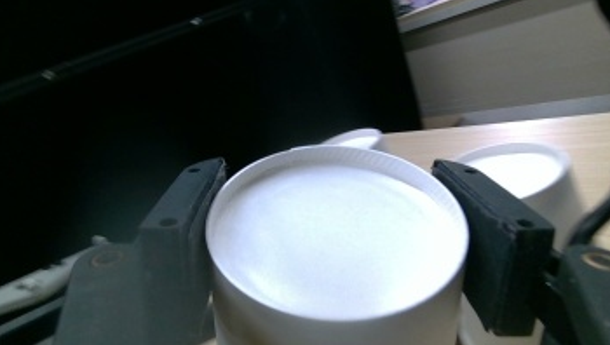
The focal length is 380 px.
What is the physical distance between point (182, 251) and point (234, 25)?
1.539 m

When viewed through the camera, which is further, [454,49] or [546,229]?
[454,49]

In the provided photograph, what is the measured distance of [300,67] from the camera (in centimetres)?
155.4

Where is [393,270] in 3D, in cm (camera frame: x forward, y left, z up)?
(7.5, -1.7, -1.9)

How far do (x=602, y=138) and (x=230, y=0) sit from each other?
4.522 feet

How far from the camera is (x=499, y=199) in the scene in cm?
8.2

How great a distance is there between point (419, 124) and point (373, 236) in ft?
5.019

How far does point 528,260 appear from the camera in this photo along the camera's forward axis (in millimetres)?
71

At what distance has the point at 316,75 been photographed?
5.035ft

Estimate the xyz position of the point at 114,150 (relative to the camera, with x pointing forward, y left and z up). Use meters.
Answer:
(1.164, 0.598, 0.068)

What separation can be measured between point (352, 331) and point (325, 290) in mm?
10

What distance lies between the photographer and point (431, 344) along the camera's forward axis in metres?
0.072

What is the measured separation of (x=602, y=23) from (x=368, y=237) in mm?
1613

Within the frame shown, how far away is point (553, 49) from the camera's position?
139.1 cm

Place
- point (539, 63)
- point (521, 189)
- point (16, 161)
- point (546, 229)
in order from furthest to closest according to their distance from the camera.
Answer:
point (539, 63) → point (16, 161) → point (521, 189) → point (546, 229)

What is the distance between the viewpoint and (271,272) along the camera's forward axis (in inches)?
2.95

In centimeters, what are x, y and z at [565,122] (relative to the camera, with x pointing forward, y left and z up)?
(47.0, -31.9, 6.1)

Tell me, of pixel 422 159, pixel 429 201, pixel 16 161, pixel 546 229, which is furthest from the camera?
pixel 16 161

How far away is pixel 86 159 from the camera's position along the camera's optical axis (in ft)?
3.647

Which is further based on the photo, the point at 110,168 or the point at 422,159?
the point at 110,168

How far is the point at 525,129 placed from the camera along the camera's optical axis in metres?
0.494

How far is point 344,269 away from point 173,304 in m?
0.034
